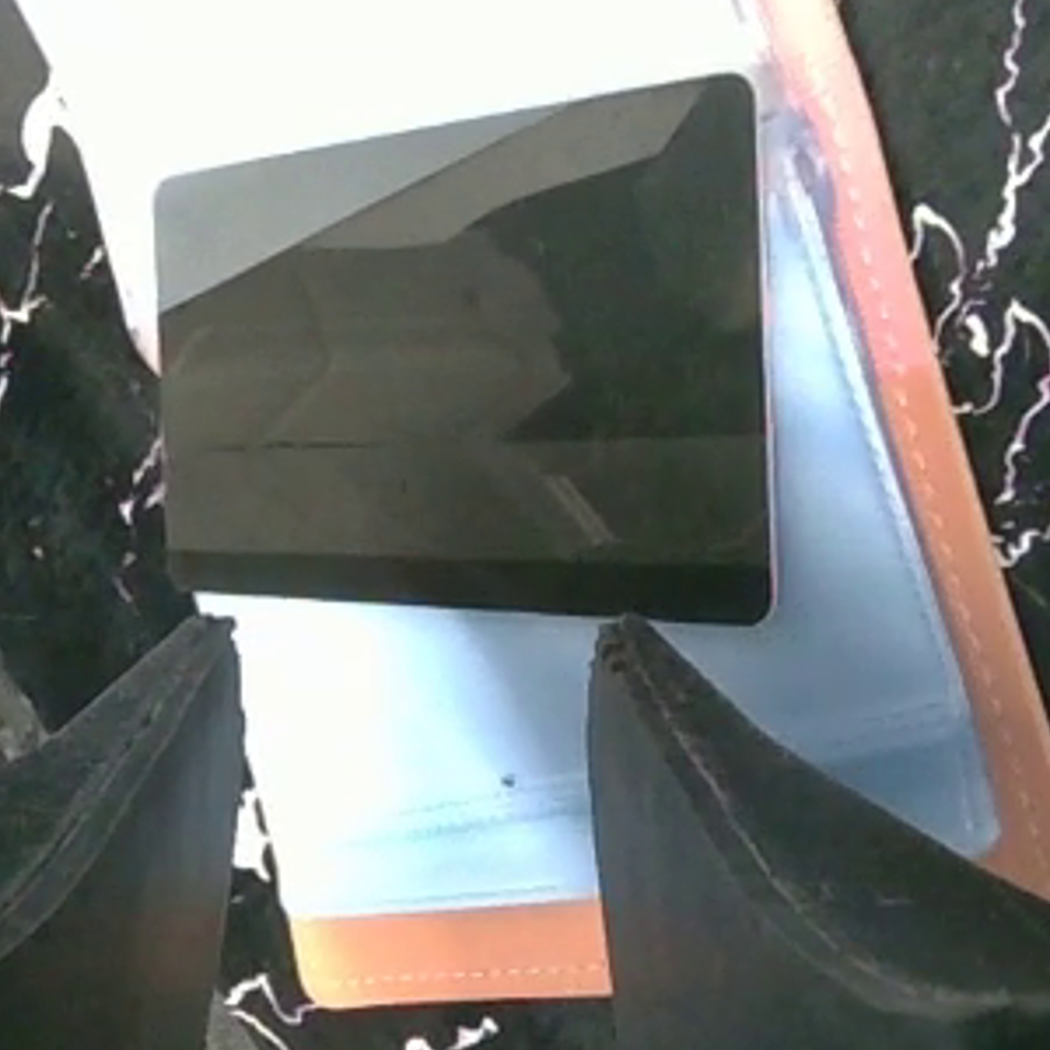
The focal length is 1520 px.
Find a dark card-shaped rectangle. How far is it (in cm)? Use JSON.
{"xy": [463, 299], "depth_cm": 17.1}
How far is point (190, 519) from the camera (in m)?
0.200
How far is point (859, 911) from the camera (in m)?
0.078
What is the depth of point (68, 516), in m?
0.233
